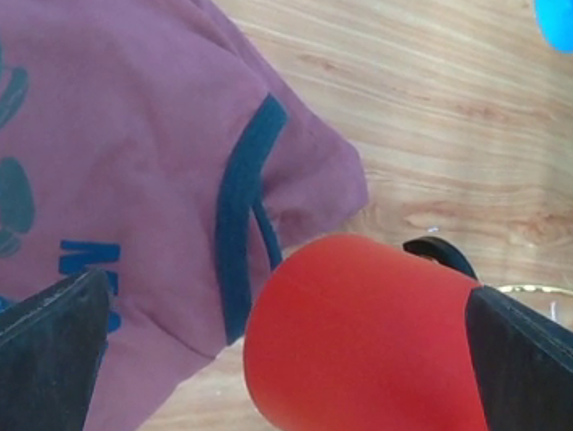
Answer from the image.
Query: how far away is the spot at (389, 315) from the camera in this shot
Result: 7.7 inches
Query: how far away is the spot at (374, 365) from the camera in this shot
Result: 7.5 inches
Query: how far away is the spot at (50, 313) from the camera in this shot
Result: 4.5 inches
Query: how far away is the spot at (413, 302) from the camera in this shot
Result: 7.8 inches
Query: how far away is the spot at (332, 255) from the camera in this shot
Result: 8.9 inches
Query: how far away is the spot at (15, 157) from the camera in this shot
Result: 10.4 inches
